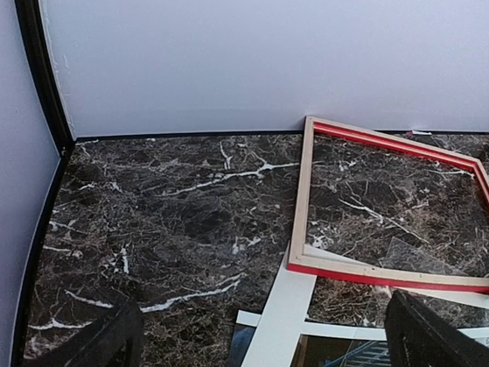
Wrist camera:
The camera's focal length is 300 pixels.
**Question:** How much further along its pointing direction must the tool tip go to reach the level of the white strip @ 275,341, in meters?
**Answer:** 0.124 meters

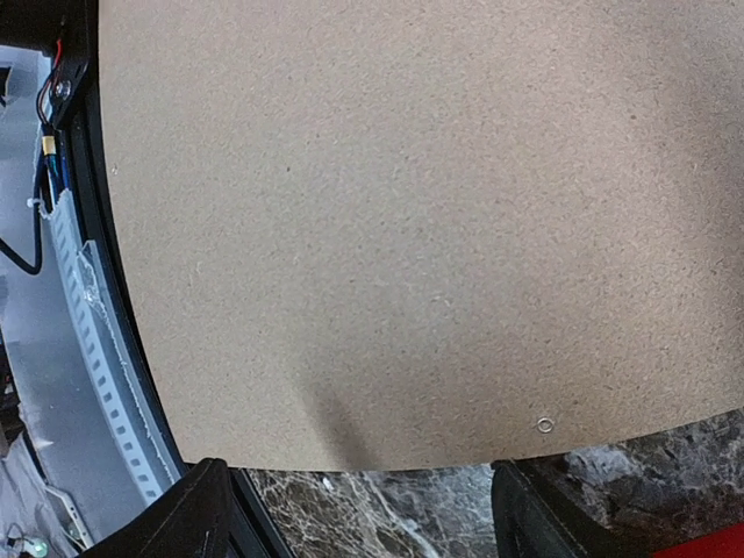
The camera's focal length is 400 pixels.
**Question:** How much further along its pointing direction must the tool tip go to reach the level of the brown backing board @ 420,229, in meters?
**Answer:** 0.030 meters

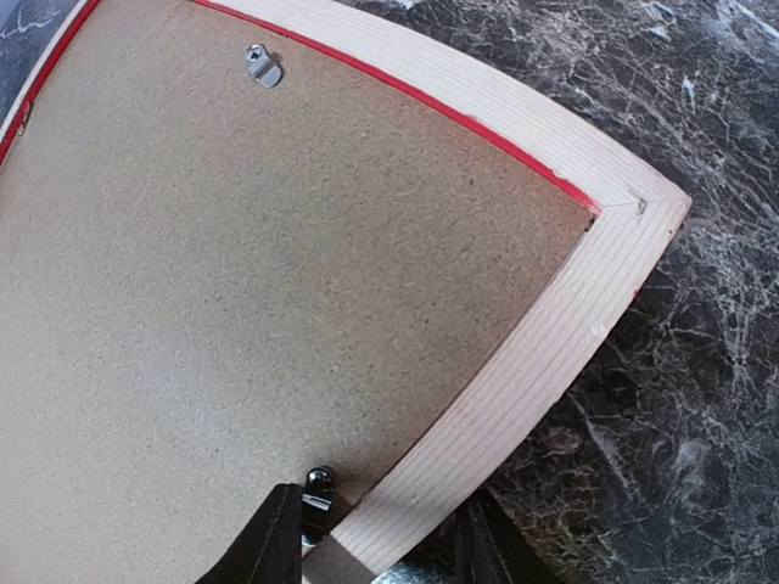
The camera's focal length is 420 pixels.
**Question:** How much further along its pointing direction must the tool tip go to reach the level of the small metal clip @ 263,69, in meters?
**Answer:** 0.080 meters

